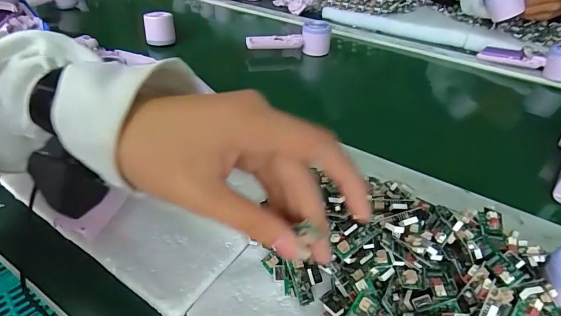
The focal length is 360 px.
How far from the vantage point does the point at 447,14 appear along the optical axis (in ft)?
2.743

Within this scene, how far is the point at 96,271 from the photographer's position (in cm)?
30.5

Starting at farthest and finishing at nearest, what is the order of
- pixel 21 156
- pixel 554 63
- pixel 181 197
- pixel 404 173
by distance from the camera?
1. pixel 554 63
2. pixel 404 173
3. pixel 21 156
4. pixel 181 197

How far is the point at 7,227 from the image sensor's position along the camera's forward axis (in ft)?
1.114

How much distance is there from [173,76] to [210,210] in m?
0.093

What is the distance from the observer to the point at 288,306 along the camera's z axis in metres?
0.285

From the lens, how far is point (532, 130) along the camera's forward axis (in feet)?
3.712

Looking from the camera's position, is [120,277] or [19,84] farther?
[120,277]

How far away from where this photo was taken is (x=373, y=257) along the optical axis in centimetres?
29.1

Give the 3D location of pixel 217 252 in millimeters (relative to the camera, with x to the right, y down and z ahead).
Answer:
(-56, 84, 321)

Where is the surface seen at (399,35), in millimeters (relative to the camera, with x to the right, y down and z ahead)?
(263, -274, 818)

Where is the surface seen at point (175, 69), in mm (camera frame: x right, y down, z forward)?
(-66, -55, 225)

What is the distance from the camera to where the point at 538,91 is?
681 mm

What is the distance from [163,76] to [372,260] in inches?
8.16

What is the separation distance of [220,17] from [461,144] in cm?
86.6

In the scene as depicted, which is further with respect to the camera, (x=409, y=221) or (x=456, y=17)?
(x=456, y=17)

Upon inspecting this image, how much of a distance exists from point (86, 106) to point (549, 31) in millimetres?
845

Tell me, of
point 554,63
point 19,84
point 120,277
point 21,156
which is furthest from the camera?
point 554,63

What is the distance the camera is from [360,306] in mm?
255

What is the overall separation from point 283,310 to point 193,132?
6.76 inches

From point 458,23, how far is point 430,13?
0.245 feet

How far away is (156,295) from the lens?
282 millimetres

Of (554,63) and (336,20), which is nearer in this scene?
(554,63)
